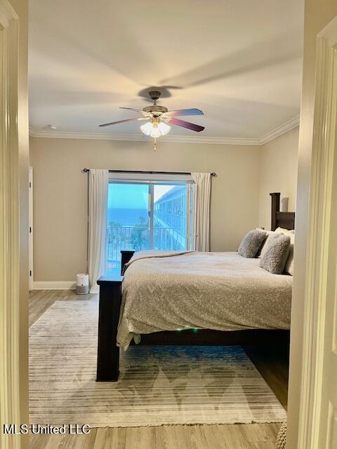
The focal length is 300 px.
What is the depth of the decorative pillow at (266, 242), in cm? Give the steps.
Opposite edges: (271, 231), (258, 257)
True size ~ 39.3 cm
Size in pixels = sqrt((271 - 258)**2 + (257 - 231)**2) = 29 px
Distance from the camera = focal length * true size / size in pixels = 300 * 39.3 / 29 = 406.6 cm
